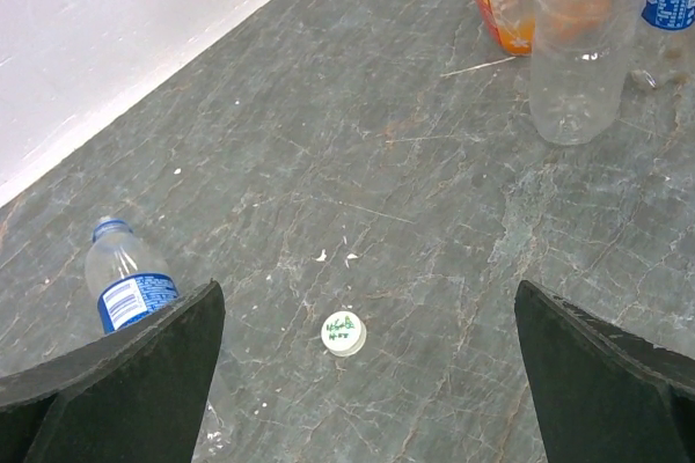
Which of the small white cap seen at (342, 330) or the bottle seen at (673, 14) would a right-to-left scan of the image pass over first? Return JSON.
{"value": "the bottle"}
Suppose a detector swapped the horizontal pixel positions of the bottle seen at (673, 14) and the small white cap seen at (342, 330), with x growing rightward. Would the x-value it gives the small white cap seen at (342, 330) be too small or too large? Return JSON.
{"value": "too large"}
